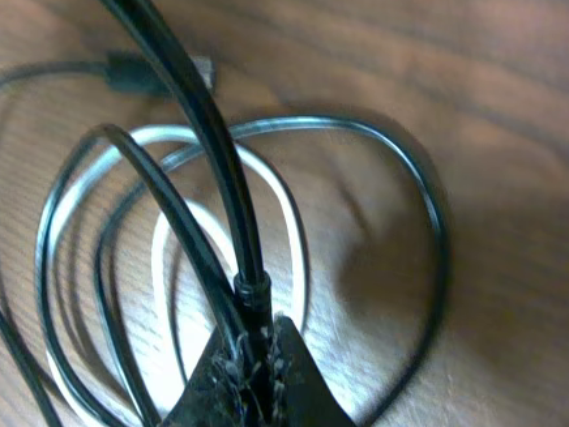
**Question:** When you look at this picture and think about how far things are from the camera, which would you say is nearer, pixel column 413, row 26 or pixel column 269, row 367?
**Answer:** pixel column 269, row 367

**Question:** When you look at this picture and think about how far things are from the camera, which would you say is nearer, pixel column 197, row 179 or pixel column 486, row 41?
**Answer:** pixel column 486, row 41

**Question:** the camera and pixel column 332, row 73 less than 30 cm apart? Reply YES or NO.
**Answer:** YES.

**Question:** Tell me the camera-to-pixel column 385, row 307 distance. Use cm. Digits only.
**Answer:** 13.0

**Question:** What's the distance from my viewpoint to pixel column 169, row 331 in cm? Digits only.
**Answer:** 14.9

